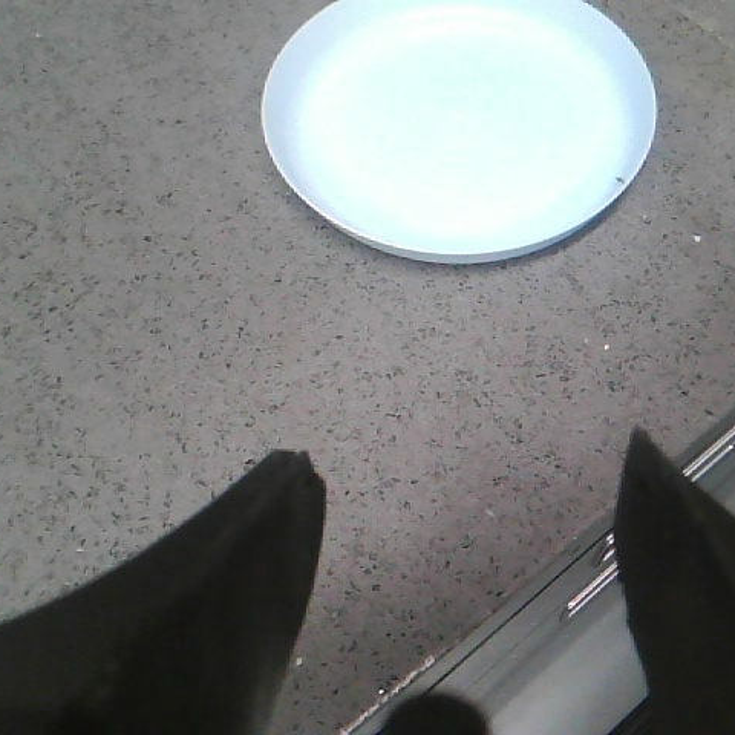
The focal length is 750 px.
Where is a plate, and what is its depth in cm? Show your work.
Location: (457, 130)
Endpoints: (264, 131), (653, 131)
Span in pixels = 653 - 264 = 389 px
Actual span ≈ 18.0 cm
Depth = focal length × actual span / span in pixels = 750 × 18.0 / 389 = 34.7 cm
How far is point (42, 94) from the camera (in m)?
0.385
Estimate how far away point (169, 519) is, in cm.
27.6
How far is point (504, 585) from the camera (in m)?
0.265
